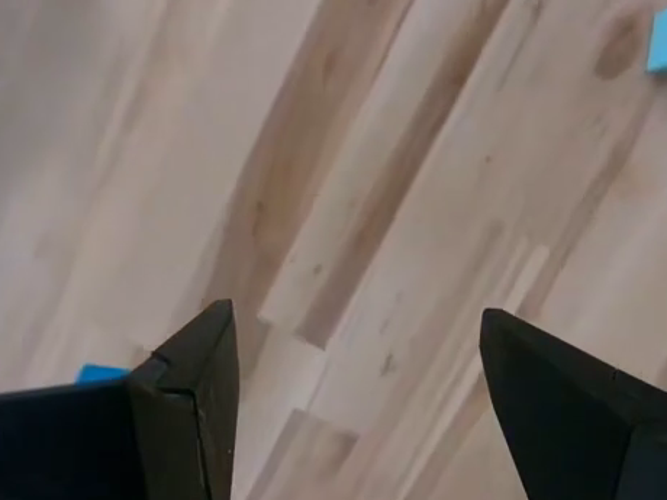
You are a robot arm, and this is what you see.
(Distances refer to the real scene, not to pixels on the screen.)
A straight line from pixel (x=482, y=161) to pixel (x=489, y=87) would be 4 centimetres long.
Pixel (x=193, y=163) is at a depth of 26 centimetres.
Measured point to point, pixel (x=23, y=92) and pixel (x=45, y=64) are 2 centimetres apart.
